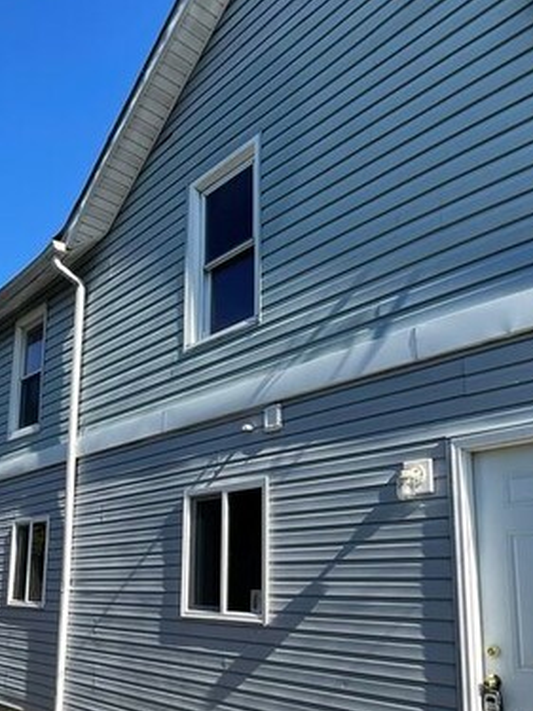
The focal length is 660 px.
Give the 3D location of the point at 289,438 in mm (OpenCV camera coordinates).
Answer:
(172, 672, 4947)

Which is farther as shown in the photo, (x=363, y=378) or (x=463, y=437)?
(x=363, y=378)

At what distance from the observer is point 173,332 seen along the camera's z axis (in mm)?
6681

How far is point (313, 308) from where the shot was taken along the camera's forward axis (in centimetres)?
510

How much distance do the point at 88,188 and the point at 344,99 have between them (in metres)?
3.68

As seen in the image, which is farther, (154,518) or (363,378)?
(154,518)

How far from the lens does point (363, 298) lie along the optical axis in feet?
15.5

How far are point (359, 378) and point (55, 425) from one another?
5182 millimetres

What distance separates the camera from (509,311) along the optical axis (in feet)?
12.3

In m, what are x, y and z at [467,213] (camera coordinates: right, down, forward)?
(1.21, -0.80, 4.18)

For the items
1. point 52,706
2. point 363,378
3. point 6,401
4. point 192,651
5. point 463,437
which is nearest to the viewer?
point 463,437

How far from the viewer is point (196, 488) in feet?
18.9

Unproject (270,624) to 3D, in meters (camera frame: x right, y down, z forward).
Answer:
(0.03, 2.05, 4.69)

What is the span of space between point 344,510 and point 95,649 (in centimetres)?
386

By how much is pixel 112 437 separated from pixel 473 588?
178 inches

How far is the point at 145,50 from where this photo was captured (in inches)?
292

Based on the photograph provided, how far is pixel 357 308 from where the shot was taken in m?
4.74

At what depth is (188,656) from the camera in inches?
213

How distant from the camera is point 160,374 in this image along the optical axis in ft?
22.0

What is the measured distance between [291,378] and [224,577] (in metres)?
1.76

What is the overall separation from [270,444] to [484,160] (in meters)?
2.41

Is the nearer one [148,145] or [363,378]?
[363,378]

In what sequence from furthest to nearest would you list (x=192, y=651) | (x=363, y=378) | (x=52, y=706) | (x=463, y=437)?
(x=52, y=706) → (x=192, y=651) → (x=363, y=378) → (x=463, y=437)
